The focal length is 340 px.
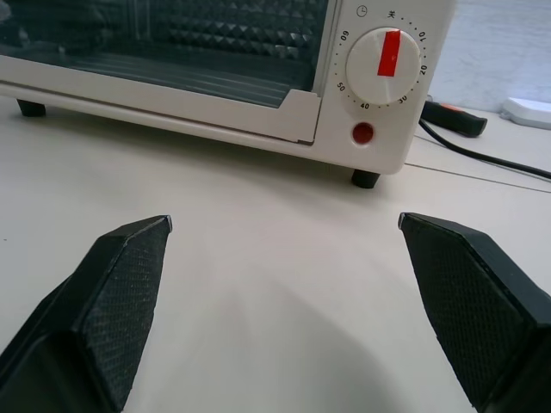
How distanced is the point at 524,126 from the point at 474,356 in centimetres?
52.3

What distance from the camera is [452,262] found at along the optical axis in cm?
7.5

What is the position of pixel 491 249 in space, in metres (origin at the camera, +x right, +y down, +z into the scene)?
(0.046, 0.009, 0.069)

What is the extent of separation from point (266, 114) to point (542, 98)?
0.557 m

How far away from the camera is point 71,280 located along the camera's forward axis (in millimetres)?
64

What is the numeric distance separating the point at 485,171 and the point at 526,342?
0.934 ft

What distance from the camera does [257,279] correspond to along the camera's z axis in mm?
143

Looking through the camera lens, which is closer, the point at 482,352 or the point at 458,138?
the point at 482,352

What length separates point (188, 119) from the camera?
0.758 feet

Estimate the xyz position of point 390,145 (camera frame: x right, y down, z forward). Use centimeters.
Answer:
(7.6, -3.7, 21.4)

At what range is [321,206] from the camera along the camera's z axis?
21.8cm

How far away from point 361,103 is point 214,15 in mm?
281

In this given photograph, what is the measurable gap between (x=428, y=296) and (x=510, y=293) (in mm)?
28

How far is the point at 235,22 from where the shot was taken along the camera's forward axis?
397 millimetres

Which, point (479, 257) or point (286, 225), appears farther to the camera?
point (286, 225)

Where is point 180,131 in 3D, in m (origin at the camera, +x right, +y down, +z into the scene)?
(-0.063, -0.051, 0.236)

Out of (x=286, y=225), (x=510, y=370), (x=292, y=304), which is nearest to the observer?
(x=510, y=370)

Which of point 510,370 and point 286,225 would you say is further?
point 286,225

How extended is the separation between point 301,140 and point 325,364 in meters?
0.150

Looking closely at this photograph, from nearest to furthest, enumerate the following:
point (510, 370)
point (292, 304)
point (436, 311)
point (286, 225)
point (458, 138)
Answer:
point (510, 370)
point (436, 311)
point (292, 304)
point (286, 225)
point (458, 138)

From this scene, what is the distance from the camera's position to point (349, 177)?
26.1cm

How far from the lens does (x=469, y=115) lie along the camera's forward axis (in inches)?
15.38

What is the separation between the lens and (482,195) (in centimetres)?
25.1
